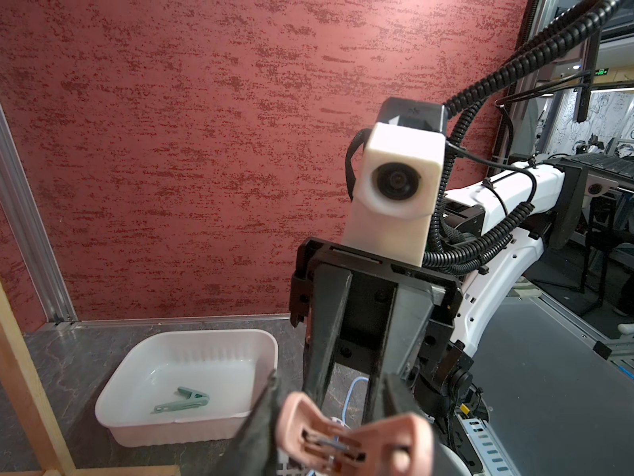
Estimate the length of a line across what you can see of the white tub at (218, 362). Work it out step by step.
Actual span ≈ 17.3 cm
Opposite edges: (182, 331), (191, 441)
Span in the image = √((191 - 182)² + (441 - 331)²) = 110 px
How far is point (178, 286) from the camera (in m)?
0.66
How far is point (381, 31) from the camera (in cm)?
52.1
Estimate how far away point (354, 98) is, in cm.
55.9
